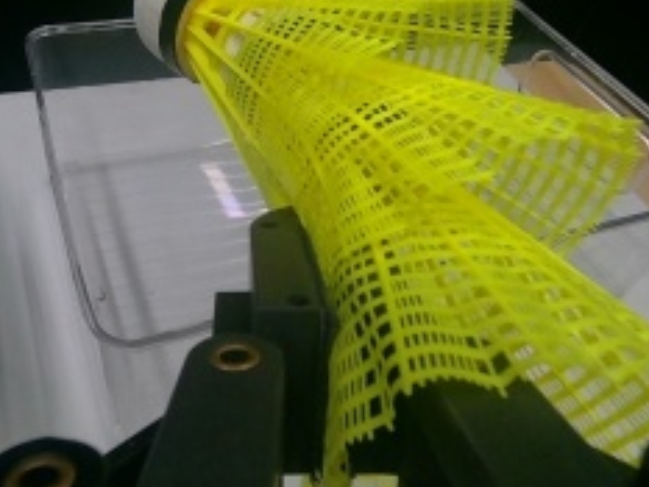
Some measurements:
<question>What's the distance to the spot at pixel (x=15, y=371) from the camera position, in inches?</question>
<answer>~9 inches.</answer>
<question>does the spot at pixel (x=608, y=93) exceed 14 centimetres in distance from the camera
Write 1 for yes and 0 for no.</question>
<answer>1</answer>
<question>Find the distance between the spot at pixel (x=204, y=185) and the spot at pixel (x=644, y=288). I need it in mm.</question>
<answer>~228 millimetres.</answer>
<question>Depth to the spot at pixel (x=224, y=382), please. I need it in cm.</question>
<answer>~7 centimetres.</answer>
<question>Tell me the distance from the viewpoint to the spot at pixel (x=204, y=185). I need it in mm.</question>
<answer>~305 millimetres.</answer>
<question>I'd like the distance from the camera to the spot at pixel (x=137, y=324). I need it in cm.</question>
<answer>~24 centimetres.</answer>
